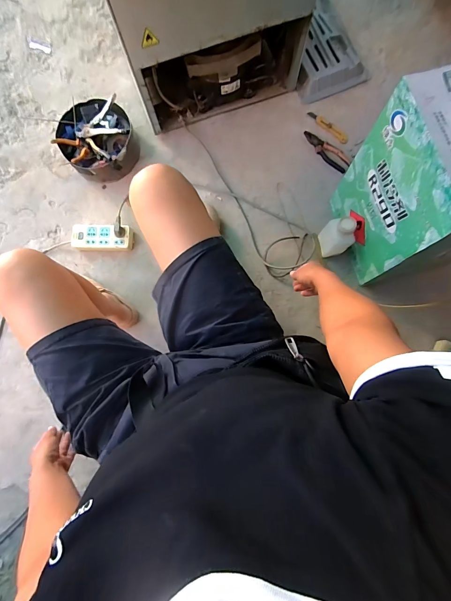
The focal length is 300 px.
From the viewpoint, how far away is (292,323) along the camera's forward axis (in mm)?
915

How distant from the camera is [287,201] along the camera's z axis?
3.234 ft

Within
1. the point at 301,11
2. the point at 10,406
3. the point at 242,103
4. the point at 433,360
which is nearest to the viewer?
the point at 433,360

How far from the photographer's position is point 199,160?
101.1 cm

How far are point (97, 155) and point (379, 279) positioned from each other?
960mm

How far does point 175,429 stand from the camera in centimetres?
25.1

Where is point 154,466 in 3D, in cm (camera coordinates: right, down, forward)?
(-5.4, 12.5, 22.6)

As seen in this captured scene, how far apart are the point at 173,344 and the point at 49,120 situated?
40.43 inches

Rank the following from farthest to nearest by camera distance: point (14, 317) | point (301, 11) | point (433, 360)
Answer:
1. point (301, 11)
2. point (14, 317)
3. point (433, 360)

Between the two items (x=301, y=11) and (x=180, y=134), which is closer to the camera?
(x=301, y=11)

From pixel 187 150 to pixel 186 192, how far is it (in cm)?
61.9

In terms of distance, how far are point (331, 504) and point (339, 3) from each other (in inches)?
59.39

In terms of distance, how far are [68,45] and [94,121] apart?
1.385 feet

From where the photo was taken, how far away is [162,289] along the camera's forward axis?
0.52 meters

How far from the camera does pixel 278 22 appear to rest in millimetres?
769

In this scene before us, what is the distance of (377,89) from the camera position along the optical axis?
1028 millimetres

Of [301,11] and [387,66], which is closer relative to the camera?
[301,11]

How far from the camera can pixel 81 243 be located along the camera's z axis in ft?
3.12

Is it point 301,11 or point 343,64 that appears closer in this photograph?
point 301,11

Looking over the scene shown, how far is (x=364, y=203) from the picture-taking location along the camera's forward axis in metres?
0.77

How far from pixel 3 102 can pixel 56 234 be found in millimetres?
551

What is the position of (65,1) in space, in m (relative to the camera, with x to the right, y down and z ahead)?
(-0.603, -1.126, 1.123)

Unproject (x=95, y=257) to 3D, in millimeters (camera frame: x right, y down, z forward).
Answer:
(-426, -142, 976)
